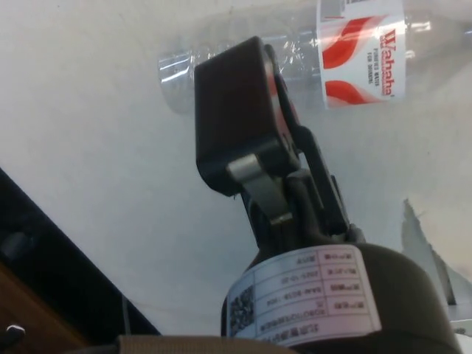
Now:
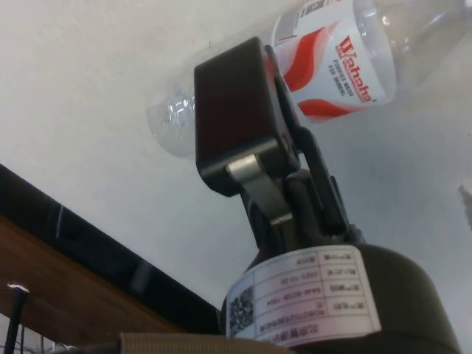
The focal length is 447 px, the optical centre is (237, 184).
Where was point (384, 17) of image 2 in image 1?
[428, 22]
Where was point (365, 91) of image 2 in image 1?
[390, 84]
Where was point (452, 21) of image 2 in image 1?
[461, 45]
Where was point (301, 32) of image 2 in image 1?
[349, 16]
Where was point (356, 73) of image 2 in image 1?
[389, 65]
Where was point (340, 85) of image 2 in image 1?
[371, 74]
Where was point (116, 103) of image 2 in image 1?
[104, 46]
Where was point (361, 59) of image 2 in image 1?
[398, 53]
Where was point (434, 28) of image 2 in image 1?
[448, 47]
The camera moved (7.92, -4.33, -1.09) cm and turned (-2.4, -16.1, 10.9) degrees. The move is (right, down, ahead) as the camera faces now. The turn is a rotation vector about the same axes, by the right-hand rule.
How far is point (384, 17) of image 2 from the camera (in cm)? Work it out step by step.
In image 1: (428, 22)
Lens distortion: small
Without the rotation = (428, 22) rotated by (2.4, 16.1, -10.9) degrees = (561, -84)
Disparity in x = 561 - 384 = 177 px
Pixels from centre = 561 - 237 = 324 px
Depth = (focal length * move right - pixels from centre * move ahead) / disparity = (447 * 7.92 - 324 * (-1.09)) / 177 = (3540.24 - (-353.16)) / 177 = 3893.4 / 177 = 22.0 cm
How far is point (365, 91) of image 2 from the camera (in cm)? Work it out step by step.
In image 1: (390, 84)
Lens distortion: small
Without the rotation = (390, 84) rotated by (2.4, 16.1, -10.9) degrees = (523, 3)
Disparity in x = 523 - 365 = 158 px
Pixels from centre = 523 - 237 = 286 px
Depth = (focal length * move right - pixels from centre * move ahead) / disparity = (447 * 7.92 - 286 * (-1.09)) / 158 = (3540.24 - (-311.74)) / 158 = 3851.98 / 158 = 24.4 cm
